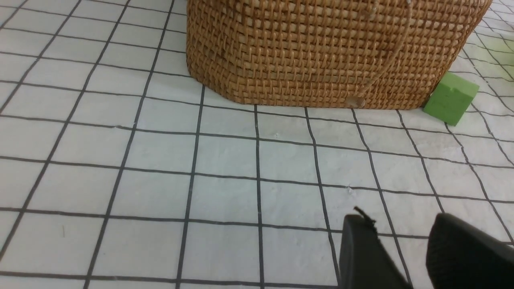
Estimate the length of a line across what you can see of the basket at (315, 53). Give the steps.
True size ~ 24.5 cm
Edge pixels: (186, 54), (457, 54)
Apparent size = 457 - 186 = 271 px
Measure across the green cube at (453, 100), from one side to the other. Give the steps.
True size ~ 3.5 cm
Edge pixels: (435, 89), (467, 108)
Apparent size = sqrt((467 - 435)**2 + (108 - 89)**2) = 37 px
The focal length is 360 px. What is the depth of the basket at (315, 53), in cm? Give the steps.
Depth = focal length * true size / apparent size = 360 * 24.5 / 271 = 32.5 cm
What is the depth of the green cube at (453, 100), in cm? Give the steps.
Depth = focal length * true size / apparent size = 360 * 3.5 / 37 = 34.1 cm
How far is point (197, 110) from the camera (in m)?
0.310
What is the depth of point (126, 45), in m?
0.360
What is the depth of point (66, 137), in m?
0.263
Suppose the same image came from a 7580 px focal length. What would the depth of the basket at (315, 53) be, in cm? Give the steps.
Depth = focal length * true size / apparent size = 7580 * 24.5 / 271 = 685.3 cm
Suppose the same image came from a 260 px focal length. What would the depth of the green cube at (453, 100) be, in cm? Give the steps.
Depth = focal length * true size / apparent size = 260 * 3.5 / 37 = 24.6 cm
